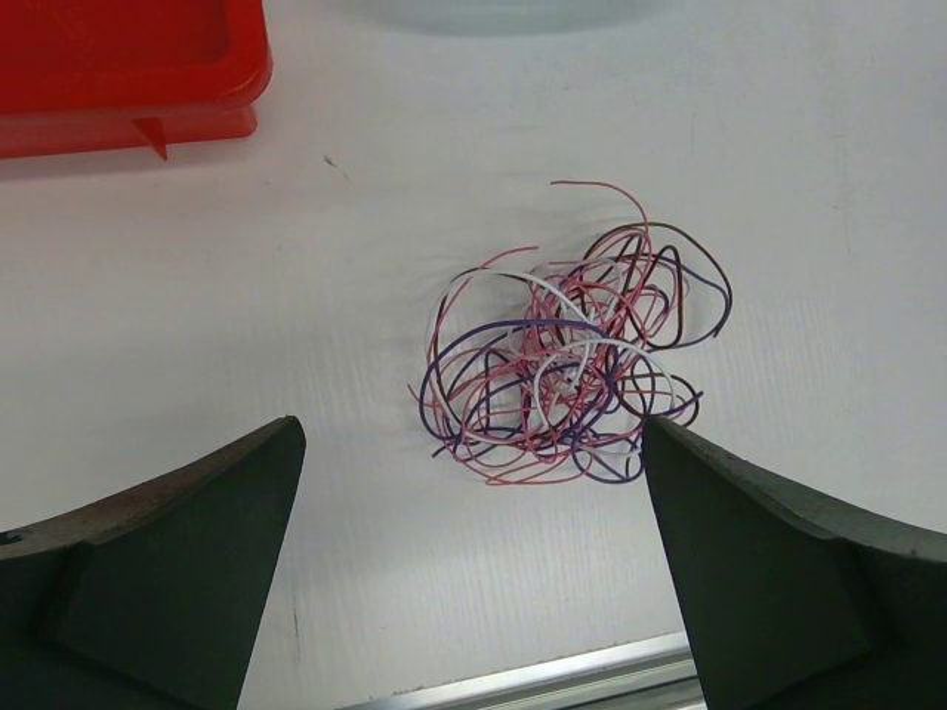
The gap between the jaw tips and the red plastic tray located at [99, 74] is about 186 mm.
